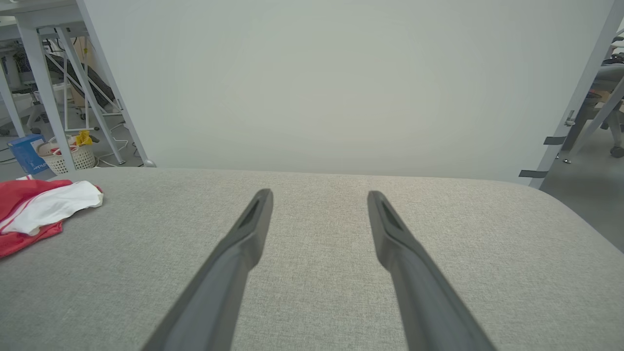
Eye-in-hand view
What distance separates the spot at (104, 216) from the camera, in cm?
Maybe 36.7 centimeters.
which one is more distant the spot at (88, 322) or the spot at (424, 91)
It would be the spot at (424, 91).
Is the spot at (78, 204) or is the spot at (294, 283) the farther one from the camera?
The farther one is the spot at (78, 204).
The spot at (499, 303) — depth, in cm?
About 23.3 centimeters.
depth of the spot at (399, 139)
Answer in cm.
I'd estimate 61.1 centimeters.
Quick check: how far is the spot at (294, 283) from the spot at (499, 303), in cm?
About 21.0 centimeters.
